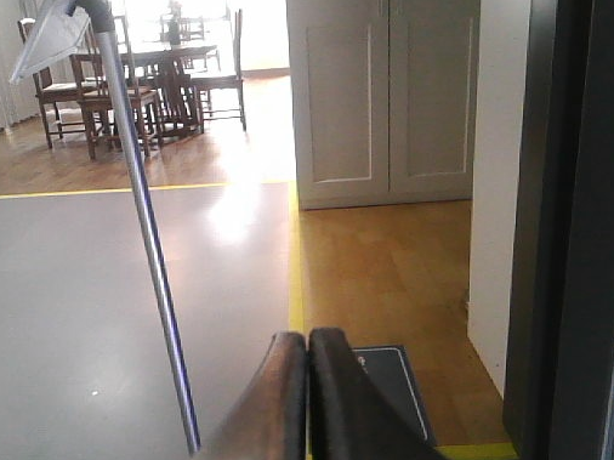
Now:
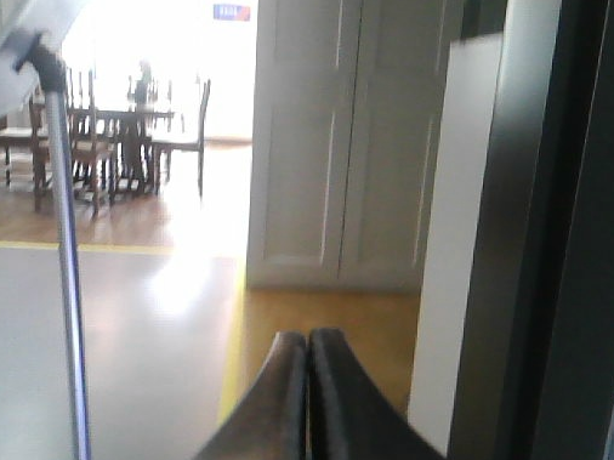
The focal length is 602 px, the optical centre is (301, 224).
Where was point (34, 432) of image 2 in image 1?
[125, 353]
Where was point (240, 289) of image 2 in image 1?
[294, 211]
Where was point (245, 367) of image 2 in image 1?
[307, 280]
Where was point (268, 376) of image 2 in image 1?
on the gripper
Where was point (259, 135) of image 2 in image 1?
[295, 59]
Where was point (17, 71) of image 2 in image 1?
[70, 16]
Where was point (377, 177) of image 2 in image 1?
[419, 87]
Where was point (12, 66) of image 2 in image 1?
[66, 11]
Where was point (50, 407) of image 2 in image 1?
[135, 331]
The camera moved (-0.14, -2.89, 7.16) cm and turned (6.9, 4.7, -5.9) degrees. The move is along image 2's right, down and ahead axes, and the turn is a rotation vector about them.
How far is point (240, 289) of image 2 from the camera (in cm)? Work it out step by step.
In image 1: (294, 211)
Lens distortion: small
Corrected for the turn = (294, 211) rotated by (-6.9, -4.7, 5.9) degrees = (242, 280)
Disparity in y = 280 − 289 = -9 px, too small to triangulate
Estimated depth ≈ 302.2 cm
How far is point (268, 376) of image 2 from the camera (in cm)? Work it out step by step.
In image 1: it moves with the camera, so can't triangulate
Estimated depth ≈ 9.7 cm
